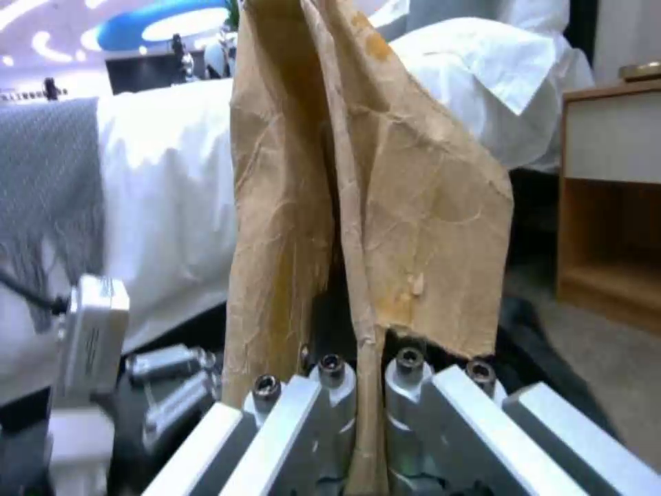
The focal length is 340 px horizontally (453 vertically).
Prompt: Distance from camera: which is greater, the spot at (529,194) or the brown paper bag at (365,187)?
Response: I think the spot at (529,194).

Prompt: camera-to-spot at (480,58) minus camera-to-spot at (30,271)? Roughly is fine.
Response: The spot at (480,58) sits 34 cm further back.

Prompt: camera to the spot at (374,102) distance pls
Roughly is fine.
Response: 12 cm.

